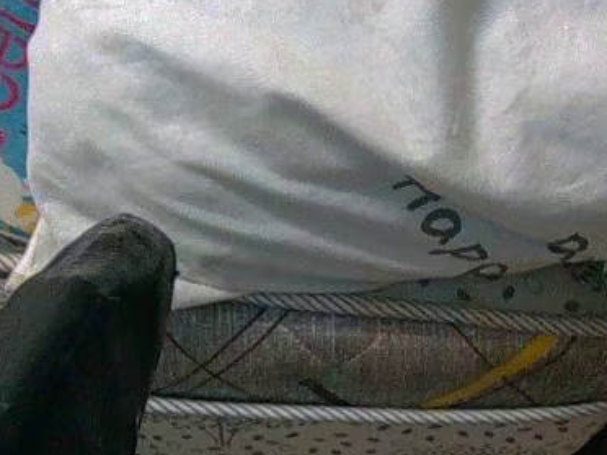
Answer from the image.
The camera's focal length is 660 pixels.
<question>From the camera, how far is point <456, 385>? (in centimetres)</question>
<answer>Maybe 33.7 centimetres.</answer>
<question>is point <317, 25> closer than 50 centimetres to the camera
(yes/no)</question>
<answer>Yes</answer>
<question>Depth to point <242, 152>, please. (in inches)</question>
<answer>The camera is 9.7 inches from point <242, 152>.</answer>
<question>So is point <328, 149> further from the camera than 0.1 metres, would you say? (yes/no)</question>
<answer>Yes</answer>
